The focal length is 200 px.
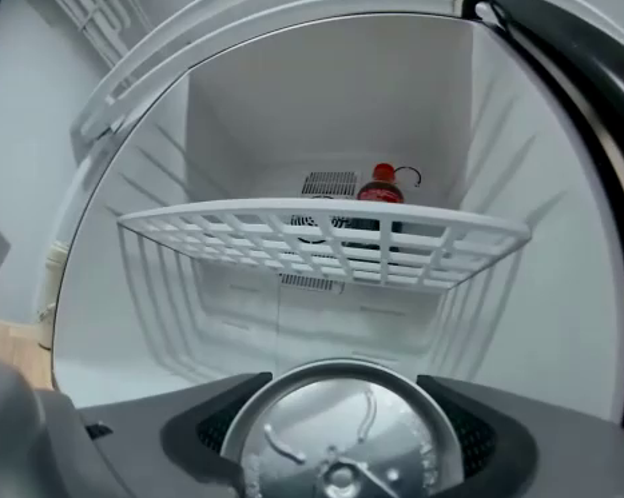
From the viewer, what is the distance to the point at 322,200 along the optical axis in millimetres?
103

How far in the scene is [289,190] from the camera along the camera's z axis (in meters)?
0.35

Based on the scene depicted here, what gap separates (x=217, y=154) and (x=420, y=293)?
14.64 inches

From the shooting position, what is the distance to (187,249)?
25.8cm

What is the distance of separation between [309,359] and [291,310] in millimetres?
71

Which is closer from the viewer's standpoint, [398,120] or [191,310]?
[398,120]

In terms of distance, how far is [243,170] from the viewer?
380 millimetres

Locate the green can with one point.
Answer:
[342,478]

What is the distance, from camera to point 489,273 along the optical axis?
96 mm

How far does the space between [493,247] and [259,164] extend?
0.40 meters

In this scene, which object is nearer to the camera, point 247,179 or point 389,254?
point 389,254

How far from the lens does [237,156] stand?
1.182 ft

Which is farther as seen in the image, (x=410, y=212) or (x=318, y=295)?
(x=318, y=295)

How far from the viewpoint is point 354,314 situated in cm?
24.1

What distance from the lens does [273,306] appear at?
0.28 m

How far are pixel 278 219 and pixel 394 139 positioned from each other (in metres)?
0.26

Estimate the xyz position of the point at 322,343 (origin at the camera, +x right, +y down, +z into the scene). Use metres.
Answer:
(0.011, 0.121, 0.240)

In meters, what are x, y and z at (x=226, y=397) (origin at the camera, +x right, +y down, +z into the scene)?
(-0.034, 0.054, 0.062)
